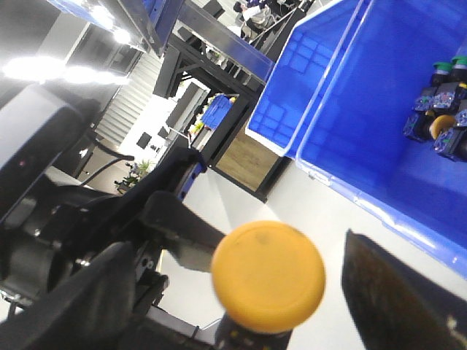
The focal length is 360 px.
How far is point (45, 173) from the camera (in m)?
0.17
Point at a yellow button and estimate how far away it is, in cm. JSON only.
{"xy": [268, 267], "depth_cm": 11.1}
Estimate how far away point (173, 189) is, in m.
0.20
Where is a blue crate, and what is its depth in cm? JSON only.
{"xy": [354, 149], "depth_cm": 57.3}
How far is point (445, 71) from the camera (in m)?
0.54
